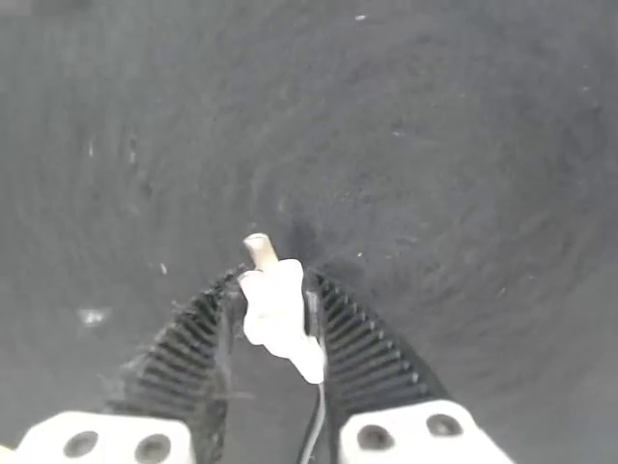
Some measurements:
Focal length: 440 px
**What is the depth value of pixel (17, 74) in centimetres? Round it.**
I'd say 11 centimetres.

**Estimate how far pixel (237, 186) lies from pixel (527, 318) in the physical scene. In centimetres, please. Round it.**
About 11 centimetres apart.

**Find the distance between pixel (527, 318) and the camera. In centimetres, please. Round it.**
Roughly 15 centimetres from the viewpoint.

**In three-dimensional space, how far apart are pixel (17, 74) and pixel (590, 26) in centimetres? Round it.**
I'd say 15 centimetres.

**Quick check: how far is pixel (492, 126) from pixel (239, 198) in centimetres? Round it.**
About 8 centimetres.

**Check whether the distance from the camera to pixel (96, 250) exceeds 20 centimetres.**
no

